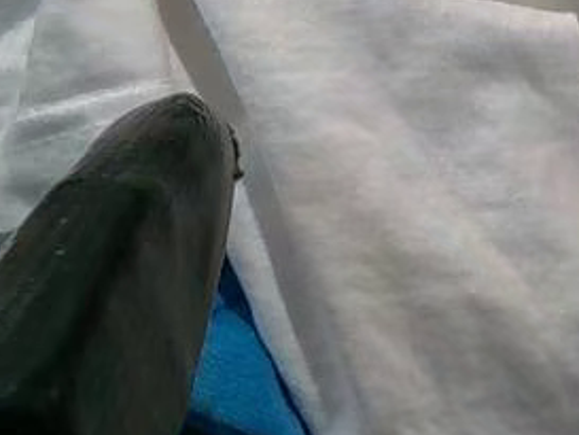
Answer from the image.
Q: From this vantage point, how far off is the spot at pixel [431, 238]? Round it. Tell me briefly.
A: From the lens, the spot at pixel [431, 238] is about 5 in away.
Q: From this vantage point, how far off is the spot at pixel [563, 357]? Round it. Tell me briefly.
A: From the lens, the spot at pixel [563, 357] is about 5 in away.
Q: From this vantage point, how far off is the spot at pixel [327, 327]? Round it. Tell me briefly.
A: From the lens, the spot at pixel [327, 327] is about 5 in away.
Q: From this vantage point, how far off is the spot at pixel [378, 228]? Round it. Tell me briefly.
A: From the lens, the spot at pixel [378, 228] is about 5 in away.
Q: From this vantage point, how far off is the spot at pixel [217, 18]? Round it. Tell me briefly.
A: From the lens, the spot at pixel [217, 18] is about 5 in away.
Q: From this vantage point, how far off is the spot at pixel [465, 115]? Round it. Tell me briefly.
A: From the lens, the spot at pixel [465, 115] is about 5 in away.
